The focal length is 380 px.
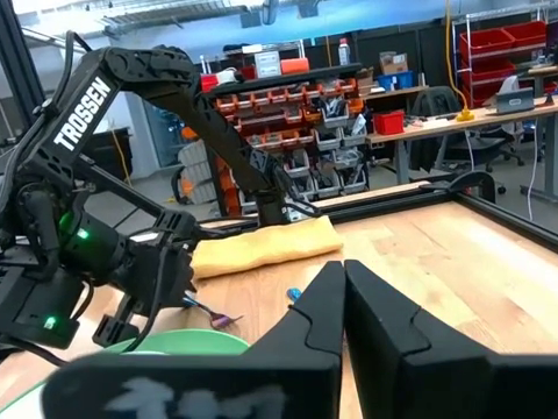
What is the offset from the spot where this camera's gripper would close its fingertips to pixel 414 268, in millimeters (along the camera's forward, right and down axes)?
(397, 169, 62)

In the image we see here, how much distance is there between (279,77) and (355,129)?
1.760 ft

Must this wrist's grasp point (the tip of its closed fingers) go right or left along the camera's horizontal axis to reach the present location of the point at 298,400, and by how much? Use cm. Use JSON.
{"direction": "left", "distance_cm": 1.6}

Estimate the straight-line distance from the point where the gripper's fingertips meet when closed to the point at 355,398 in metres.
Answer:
0.254

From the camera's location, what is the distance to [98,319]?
55.0cm

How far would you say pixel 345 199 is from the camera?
32.62 inches

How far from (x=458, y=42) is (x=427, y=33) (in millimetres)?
379

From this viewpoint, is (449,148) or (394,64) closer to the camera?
(449,148)

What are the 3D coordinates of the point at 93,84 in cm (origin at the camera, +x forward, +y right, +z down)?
(40.8, -19.4, -13.1)

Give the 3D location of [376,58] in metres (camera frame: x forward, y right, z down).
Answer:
(4.167, 1.098, -1.694)

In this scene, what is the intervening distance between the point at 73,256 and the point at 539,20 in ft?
17.482

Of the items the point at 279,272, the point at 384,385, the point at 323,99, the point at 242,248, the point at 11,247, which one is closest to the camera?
the point at 384,385

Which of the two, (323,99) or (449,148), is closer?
(323,99)

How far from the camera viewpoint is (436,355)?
0.178ft

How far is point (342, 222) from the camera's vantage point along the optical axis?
73.4cm

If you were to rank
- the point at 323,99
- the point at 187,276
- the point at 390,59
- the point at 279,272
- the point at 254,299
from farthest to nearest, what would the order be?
the point at 390,59
the point at 323,99
the point at 279,272
the point at 254,299
the point at 187,276

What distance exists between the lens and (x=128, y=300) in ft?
1.460

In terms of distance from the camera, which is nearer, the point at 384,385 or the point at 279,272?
the point at 384,385

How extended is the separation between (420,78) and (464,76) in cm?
46.2

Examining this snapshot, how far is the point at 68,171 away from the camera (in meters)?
0.374

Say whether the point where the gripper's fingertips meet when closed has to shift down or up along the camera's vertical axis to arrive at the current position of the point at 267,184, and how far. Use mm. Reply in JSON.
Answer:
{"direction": "up", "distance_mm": 65}

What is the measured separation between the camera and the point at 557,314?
35.7 cm

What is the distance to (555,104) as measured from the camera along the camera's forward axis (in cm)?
234.1

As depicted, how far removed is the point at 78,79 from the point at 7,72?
32.7 centimetres

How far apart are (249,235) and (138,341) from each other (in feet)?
1.027

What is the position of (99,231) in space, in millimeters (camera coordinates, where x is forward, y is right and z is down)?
(398, -183, 22)

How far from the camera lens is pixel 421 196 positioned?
0.749 meters
